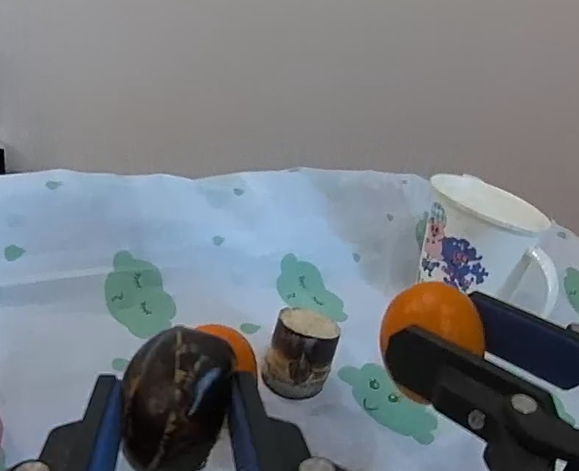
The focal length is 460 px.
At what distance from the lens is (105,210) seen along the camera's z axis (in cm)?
29.1

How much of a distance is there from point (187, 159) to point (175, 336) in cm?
126.4

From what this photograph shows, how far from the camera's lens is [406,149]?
122.5 cm

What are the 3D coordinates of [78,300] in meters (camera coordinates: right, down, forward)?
(-0.131, 0.040, 0.258)

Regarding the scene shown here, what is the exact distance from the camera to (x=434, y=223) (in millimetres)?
316

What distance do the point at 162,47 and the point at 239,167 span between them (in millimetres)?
425

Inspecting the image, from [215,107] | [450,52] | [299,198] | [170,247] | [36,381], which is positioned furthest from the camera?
[215,107]

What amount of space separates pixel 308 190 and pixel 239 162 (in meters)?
0.96

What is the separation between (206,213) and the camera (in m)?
0.32

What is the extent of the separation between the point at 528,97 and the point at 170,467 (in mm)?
1327

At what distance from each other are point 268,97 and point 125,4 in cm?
52.0

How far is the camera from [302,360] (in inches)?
8.62

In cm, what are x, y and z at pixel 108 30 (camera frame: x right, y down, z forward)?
(-51.4, -64.1, 119.8)

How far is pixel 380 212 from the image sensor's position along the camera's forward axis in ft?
1.30

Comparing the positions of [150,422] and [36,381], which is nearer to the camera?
[150,422]

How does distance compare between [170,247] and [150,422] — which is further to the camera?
[170,247]

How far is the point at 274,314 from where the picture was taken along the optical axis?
30.0 centimetres

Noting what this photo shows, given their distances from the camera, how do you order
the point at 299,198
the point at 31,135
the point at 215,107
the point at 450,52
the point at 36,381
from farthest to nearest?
the point at 31,135 → the point at 215,107 → the point at 450,52 → the point at 299,198 → the point at 36,381

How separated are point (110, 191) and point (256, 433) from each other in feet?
0.83

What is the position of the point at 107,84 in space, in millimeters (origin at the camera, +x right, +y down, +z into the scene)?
(-540, -480, 1260)

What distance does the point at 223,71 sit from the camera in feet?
3.98

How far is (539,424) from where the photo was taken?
0.08 metres

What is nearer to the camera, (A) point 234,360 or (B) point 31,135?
(A) point 234,360
